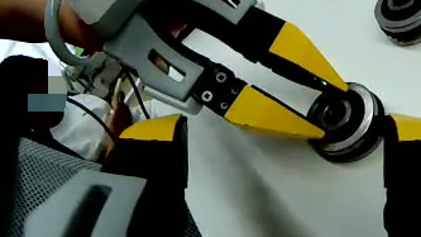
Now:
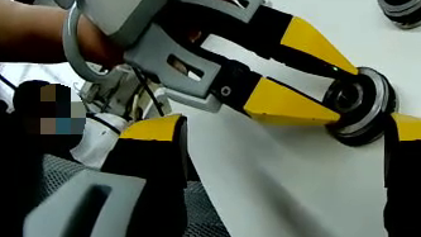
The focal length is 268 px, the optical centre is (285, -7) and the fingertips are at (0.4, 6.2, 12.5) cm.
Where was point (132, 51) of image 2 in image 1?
[112, 42]
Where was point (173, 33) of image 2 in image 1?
[157, 27]
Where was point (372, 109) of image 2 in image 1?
[360, 128]
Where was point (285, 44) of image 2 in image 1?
[273, 52]
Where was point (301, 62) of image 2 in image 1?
[289, 71]
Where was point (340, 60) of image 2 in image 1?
[330, 73]
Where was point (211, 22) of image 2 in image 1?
[199, 16]
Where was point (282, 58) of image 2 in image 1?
[270, 64]
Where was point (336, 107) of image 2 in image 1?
[322, 123]
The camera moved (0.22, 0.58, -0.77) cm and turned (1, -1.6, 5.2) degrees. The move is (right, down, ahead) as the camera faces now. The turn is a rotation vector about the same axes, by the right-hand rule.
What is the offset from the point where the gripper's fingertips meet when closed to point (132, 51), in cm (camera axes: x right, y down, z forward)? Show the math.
Same point in image 1: (112, 42)
Lens distortion: too large to triangulate
Estimated depth ≈ 14.2 cm
Right of the camera ≈ -9.4 cm
Down from the camera ≈ 3.5 cm
From the fingertips = (right, down, depth) − fingertips = (-9.4, 3.5, 14.2) − (0.4, 6.2, 12.5) = (-9.8, -2.7, 1.7) cm
Would closing now pinch that exact spot? no
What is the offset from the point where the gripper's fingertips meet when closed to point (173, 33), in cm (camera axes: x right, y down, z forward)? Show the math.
Same point in image 1: (157, 27)
Lens distortion: too large to triangulate
Estimated depth ≈ 16.0 cm
Right of the camera ≈ -7.2 cm
Down from the camera ≈ 2.6 cm
From the fingertips = (right, down, depth) − fingertips = (-7.2, 2.6, 16.0) − (0.4, 6.2, 12.5) = (-7.6, -3.6, 3.5) cm
Would closing now pinch that exact spot? no
